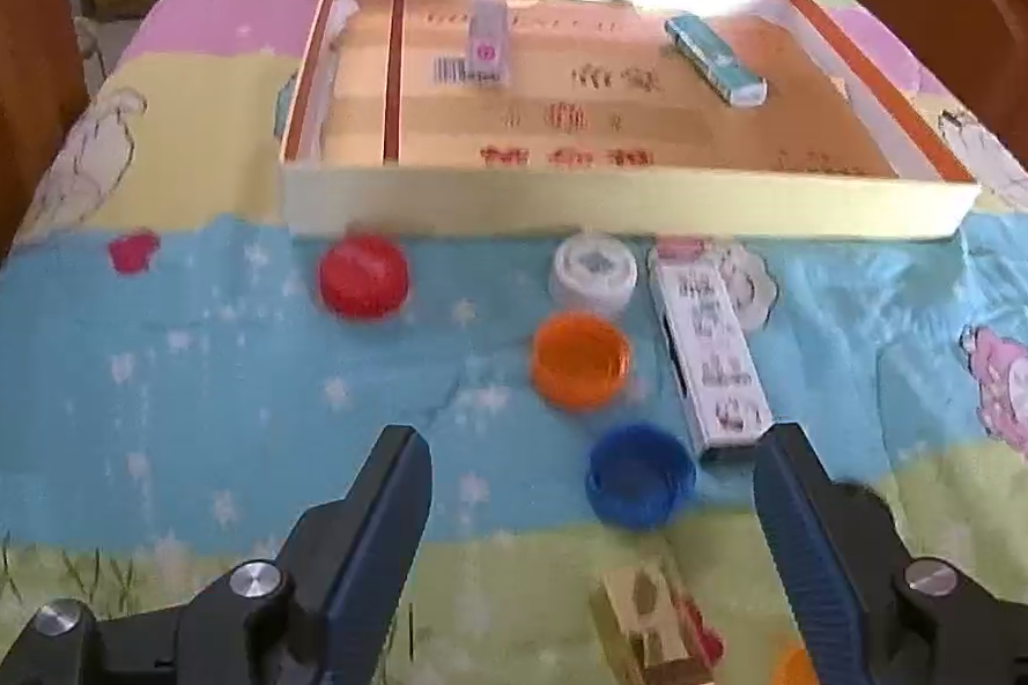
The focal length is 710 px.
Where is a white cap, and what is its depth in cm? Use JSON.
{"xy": [594, 269], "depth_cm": 24.2}
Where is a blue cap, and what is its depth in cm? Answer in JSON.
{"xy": [638, 474], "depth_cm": 19.6}
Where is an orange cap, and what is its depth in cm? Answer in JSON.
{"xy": [581, 362], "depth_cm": 21.7}
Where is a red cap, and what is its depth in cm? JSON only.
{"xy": [363, 275], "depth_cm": 21.9}
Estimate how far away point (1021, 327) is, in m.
0.282
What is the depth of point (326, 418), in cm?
19.1
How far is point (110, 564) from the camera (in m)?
0.139
